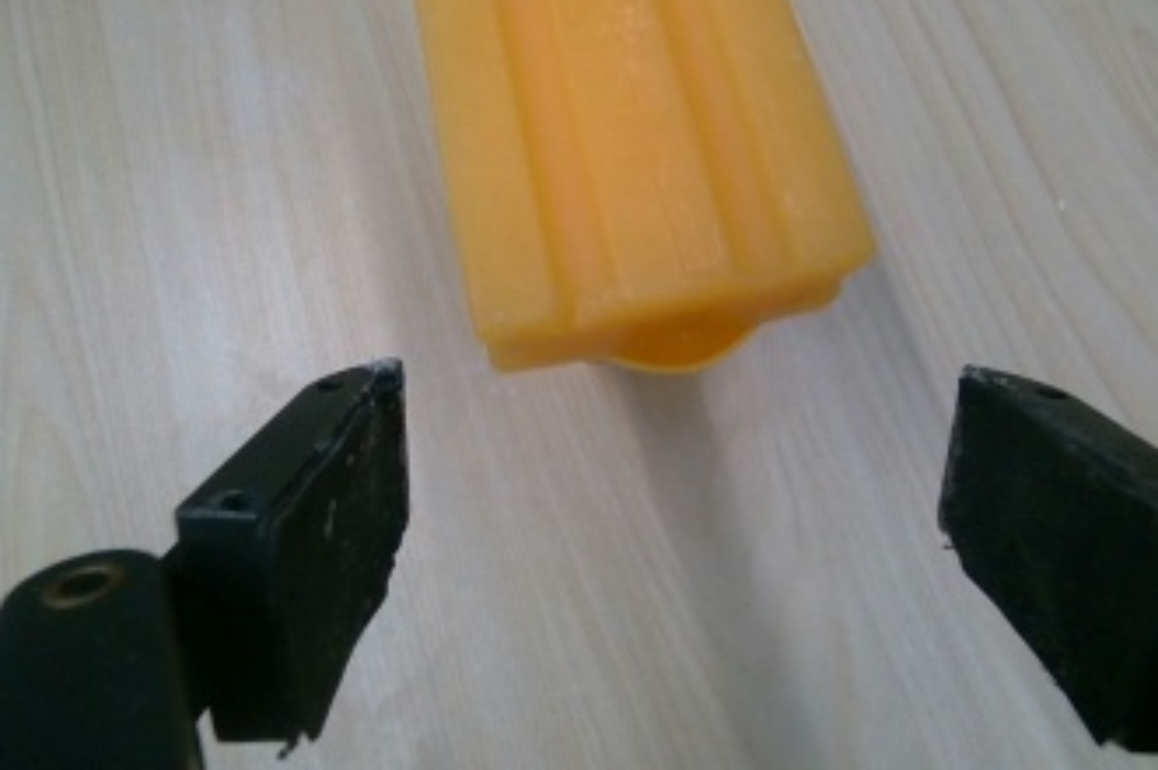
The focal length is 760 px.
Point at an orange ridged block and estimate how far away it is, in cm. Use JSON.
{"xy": [659, 225], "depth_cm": 13.1}
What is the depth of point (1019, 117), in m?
0.237
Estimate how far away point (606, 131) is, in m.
0.136
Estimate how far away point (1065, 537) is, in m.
0.076
